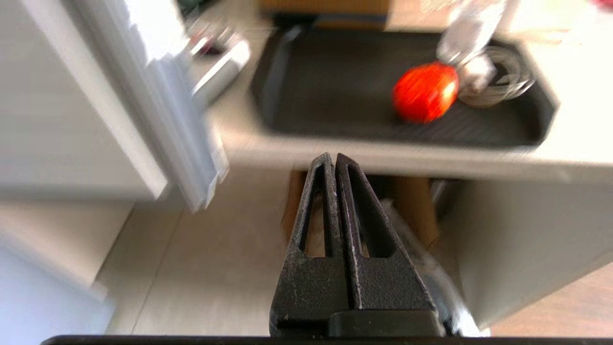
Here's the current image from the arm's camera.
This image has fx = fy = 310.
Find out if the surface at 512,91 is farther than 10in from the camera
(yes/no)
Yes.

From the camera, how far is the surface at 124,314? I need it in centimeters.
108.2cm.

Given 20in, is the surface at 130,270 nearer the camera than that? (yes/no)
No.

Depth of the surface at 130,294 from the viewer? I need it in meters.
1.125m.

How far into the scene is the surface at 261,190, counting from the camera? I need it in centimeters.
141.7cm.

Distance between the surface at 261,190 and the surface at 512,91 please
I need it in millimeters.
1119mm.

